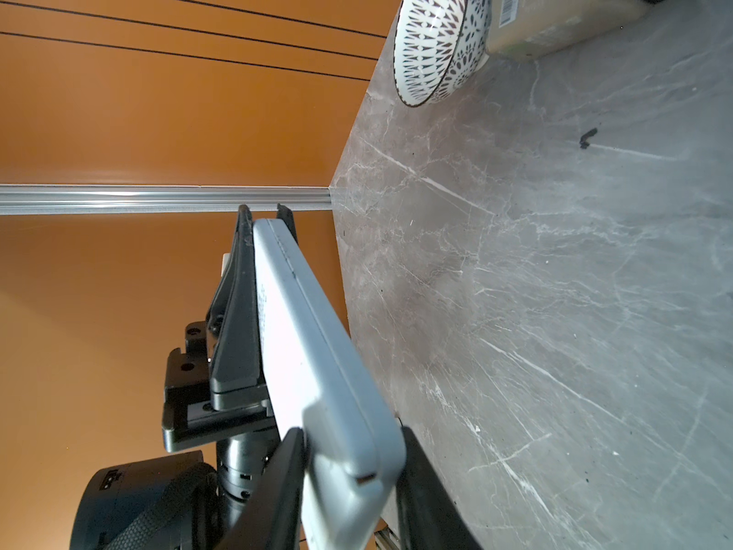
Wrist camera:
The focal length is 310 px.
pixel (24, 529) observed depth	19.1 in
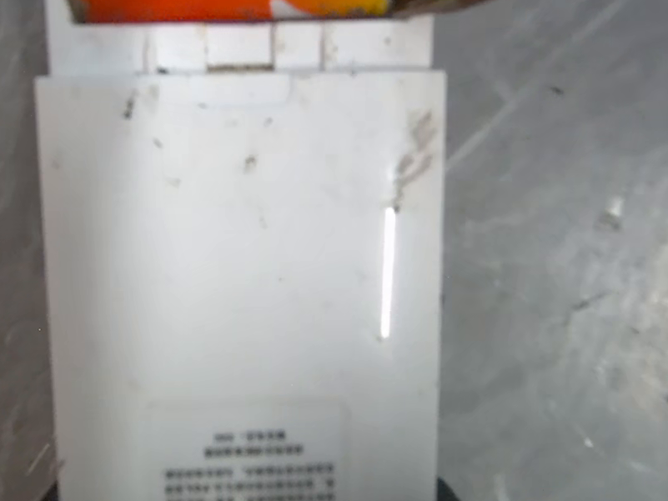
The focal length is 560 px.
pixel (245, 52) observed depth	2.9 in
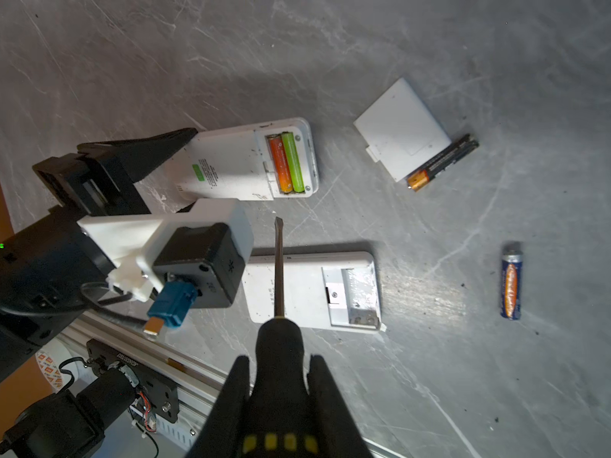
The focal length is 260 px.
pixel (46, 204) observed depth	14.1 in
